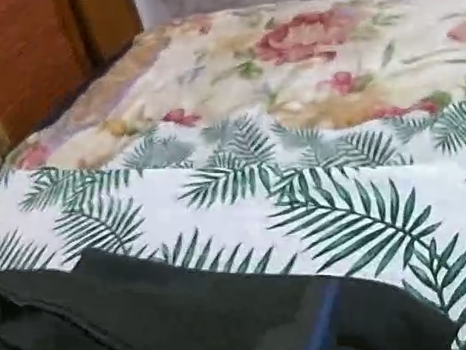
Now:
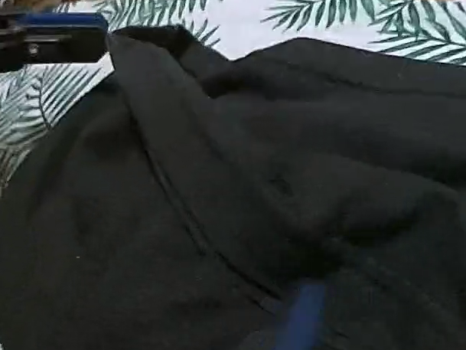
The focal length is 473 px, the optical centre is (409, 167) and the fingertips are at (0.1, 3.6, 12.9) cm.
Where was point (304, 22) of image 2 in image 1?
[212, 199]
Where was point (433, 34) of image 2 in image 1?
[320, 202]
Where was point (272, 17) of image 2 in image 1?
[185, 194]
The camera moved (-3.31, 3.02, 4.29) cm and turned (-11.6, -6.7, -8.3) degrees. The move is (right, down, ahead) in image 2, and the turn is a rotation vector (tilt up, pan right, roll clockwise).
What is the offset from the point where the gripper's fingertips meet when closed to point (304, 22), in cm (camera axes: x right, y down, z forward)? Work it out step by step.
In image 1: (212, 199)
Lens distortion: too large to triangulate
Estimated depth ~ 27.5 cm
Right of the camera ~ -6.5 cm
Down from the camera ~ -8.9 cm
Offset = (right, down, depth) - fingertips = (-6.5, -8.9, 27.5) - (0.1, 3.6, 12.9) = (-6.6, -12.5, 14.6) cm
Between the fingers? no
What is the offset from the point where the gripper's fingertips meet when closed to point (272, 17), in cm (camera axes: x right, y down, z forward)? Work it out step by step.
In image 1: (185, 194)
Lens distortion: too large to triangulate
Estimated depth ~ 28.4 cm
Right of the camera ~ -8.9 cm
Down from the camera ~ -9.7 cm
Offset = (right, down, depth) - fingertips = (-8.9, -9.7, 28.4) - (0.1, 3.6, 12.9) = (-9.0, -13.3, 15.5) cm
Between the fingers? no
